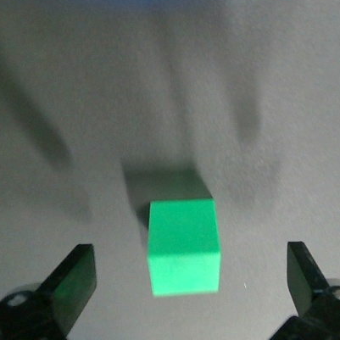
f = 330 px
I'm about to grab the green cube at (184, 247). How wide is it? 3.5 cm
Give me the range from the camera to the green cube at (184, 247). 15.9 cm
